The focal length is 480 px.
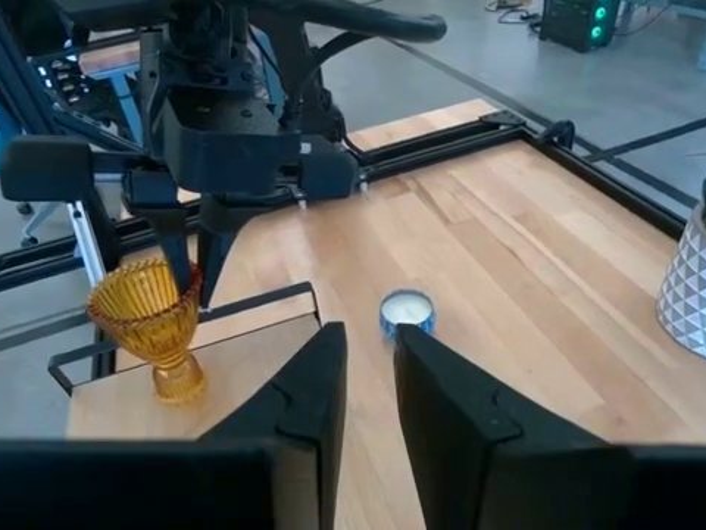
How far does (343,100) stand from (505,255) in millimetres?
2849

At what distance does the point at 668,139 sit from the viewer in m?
2.455

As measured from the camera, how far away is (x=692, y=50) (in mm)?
3231

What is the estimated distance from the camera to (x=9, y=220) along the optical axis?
7.428ft

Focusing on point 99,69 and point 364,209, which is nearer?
point 364,209

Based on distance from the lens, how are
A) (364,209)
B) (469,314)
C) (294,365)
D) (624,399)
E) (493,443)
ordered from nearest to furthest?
(493,443) → (294,365) → (624,399) → (469,314) → (364,209)

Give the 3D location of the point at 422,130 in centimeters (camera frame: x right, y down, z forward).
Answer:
(13.5, -26.1, 93.3)

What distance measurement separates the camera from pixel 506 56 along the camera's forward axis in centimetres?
353.0

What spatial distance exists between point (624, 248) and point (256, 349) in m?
0.503

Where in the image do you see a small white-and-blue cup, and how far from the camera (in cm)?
(406, 311), 54.1 cm

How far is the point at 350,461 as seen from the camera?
0.448 metres

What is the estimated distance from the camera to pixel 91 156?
0.232m

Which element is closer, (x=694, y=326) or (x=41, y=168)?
(x=41, y=168)

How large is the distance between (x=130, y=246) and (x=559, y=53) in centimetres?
359.9

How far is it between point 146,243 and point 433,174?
0.482 metres

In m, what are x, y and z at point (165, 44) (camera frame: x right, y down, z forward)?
(-0.093, -0.109, 0.230)

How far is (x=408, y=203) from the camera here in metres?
0.755

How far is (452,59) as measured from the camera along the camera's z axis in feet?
11.892

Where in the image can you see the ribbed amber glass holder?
(149,327)
